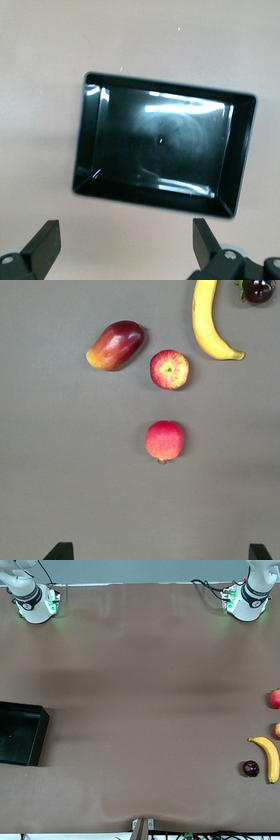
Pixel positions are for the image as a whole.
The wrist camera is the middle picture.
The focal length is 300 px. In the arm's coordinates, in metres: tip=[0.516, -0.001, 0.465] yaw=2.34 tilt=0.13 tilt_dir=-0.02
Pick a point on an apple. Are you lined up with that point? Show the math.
Apple: pixel (169, 369)
Going straight down, the gripper lands at: (196, 435)
Offset right in the image ~ -0.043 m
Offset up in the image ~ 0.132 m
Image right, in the arm's axes = (cos(yaw), sin(yaw)) = (cos(2.34), sin(2.34)) = (-0.696, 0.718)
Image up, in the arm's axes = (-sin(yaw), cos(yaw)) = (-0.718, -0.696)
Move = offset right * image right + offset up * image up = -0.043 * (-0.696, 0.718) + 0.132 * (-0.718, -0.696) = (-0.065, -0.123) m
New position = tip + move = (0.516, -0.001) + (-0.065, -0.123) = (0.451, -0.124) m
Distance to move = sqrt((-0.065)**2 + (-0.123)**2) = 0.139 m
Lined up (within 0.02 m)? 0.139 >= 0.02, so no
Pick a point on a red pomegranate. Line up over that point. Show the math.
Red pomegranate: pixel (164, 440)
Going straight down, the gripper lands at: (196, 435)
Offset right in the image ~ -0.057 m
Offset up in the image ~ 0.000 m
Image right, in the arm's axes = (cos(yaw), sin(yaw)) = (cos(2.34), sin(2.34)) = (-0.696, 0.718)
Image up, in the arm's axes = (-sin(yaw), cos(yaw)) = (-0.718, -0.696)
Move = offset right * image right + offset up * image up = -0.057 * (-0.696, 0.718) + 0.000 * (-0.718, -0.696) = (0.040, -0.041) m
New position = tip + move = (0.516, -0.001) + (0.040, -0.041) = (0.556, -0.042) m
Distance to move = sqrt(0.040**2 + (-0.041)**2) = 0.057 m
Lined up already (within 0.02 m)? 0.057 >= 0.02, so no
